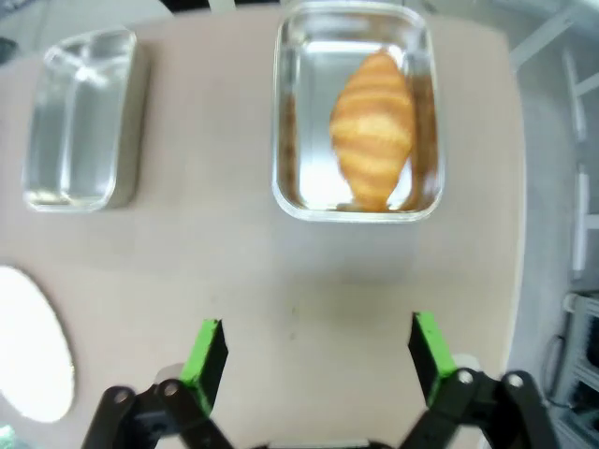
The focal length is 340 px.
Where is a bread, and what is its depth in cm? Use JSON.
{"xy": [373, 126], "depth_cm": 24.6}
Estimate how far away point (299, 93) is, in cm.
29.3
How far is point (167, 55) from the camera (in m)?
0.304
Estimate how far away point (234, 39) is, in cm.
29.9
